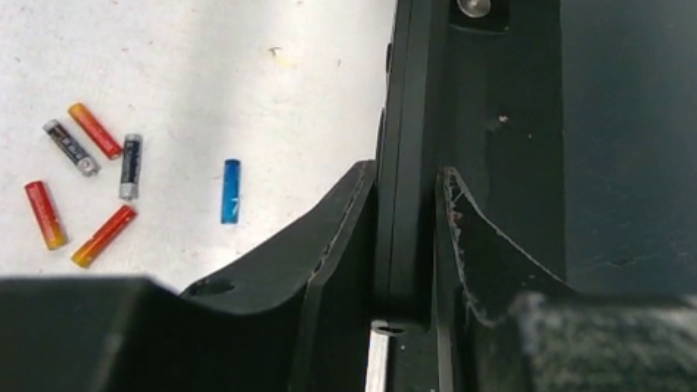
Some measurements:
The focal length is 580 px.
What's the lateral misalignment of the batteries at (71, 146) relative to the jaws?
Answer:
left by 22.1 centimeters
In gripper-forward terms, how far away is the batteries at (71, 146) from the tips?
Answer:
approx. 12.9 centimeters
